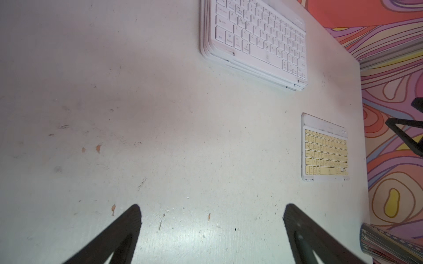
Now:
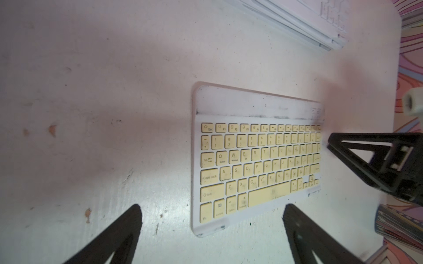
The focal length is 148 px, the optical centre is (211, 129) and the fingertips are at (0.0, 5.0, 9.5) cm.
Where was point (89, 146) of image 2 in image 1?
[119, 159]
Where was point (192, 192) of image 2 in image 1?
[187, 197]
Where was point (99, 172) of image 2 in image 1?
[123, 178]
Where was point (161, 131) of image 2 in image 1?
[166, 150]
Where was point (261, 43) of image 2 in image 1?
[240, 88]
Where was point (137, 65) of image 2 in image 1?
[153, 106]
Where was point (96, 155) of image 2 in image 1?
[123, 166]
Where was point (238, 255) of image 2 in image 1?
[225, 257]
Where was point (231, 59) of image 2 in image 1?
[217, 100]
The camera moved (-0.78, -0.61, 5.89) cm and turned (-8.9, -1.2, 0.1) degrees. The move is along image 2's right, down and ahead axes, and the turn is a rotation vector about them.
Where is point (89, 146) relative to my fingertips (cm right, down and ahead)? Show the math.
In image 1: (119, 159)
Lens distortion: small
With the camera's turn undone = (119, 159) rotated by (8.9, 1.2, -0.1) degrees = (125, 136)
Shift in x = 125 - 89 = 36 px
Pixels from centre = 125 - 211 = -86 px
Depth = (focal length * move right - pixels from centre * move ahead) / shift = (148 * (-0.78) - (-86) * 5.89) / 36 = (-115.44 - (-506.54)) / 36 = 391.1 / 36 = 10.9 cm
Right of the camera = (x - centre x) * depth / focal length = (89 - 211) * 10.9 / 148 = -9.0 cm
Down from the camera = (y - centre y) * depth / focal length = (146 - 129) * 10.9 / 148 = 1.3 cm
Offset = (right, down, depth) - fingertips = (-9.0, 1.3, 10.9) - (0.0, 5.0, 9.5) = (-9.0, -3.7, 1.4) cm
Between the fingers? no
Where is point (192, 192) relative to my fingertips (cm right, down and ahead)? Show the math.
In image 1: (187, 197)
Lens distortion: small, but non-square pixels can throw off triangulation
Estimated depth ≈ 15.3 cm
Right of the camera ≈ -2.1 cm
Down from the camera ≈ 6.1 cm
Offset = (right, down, depth) - fingertips = (-2.1, 6.1, 15.3) - (0.0, 5.0, 9.5) = (-2.1, 1.1, 5.8) cm
Between the fingers? no
